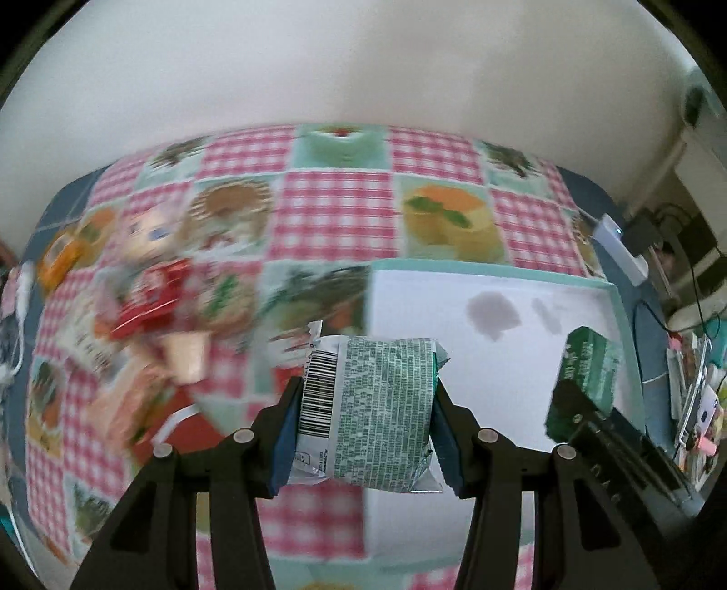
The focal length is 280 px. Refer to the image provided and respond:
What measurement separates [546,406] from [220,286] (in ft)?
0.96

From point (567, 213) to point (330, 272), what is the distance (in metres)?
0.34

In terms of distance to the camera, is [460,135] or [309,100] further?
[460,135]

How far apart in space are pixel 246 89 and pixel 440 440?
1.478 ft

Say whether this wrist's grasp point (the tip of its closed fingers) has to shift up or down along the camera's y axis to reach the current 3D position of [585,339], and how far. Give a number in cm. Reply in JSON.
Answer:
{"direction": "up", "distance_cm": 1.9}

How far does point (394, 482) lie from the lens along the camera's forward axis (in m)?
0.09

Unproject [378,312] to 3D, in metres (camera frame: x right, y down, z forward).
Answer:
(0.013, 0.001, 0.218)

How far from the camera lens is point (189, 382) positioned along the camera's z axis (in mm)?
175

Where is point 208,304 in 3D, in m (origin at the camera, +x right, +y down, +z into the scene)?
(-0.121, -0.005, 0.196)

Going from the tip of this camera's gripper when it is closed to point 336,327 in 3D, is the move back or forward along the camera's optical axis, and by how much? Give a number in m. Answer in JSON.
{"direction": "forward", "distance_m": 0.086}

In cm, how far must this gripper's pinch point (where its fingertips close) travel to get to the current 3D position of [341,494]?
10.0

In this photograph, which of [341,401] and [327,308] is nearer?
[341,401]

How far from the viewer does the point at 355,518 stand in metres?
0.16

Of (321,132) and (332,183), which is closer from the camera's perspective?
(332,183)

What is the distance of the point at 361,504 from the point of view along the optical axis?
162 mm

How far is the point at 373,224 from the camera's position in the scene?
259mm

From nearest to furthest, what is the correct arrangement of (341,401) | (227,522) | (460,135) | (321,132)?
(227,522) < (341,401) < (321,132) < (460,135)

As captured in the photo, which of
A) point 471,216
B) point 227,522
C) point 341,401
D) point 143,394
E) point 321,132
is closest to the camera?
point 227,522

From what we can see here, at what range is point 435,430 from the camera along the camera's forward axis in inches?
3.58

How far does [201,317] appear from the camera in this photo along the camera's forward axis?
7.55 inches

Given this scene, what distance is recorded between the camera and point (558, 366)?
208mm

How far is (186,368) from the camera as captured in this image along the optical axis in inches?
6.76

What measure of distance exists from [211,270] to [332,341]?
0.19m

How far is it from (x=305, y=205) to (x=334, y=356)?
209 millimetres

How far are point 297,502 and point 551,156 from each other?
0.58 m

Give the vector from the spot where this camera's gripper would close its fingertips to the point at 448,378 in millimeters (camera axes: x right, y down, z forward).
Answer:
(65, 16, 70)

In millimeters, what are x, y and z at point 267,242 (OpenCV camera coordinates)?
(-88, -64, 245)
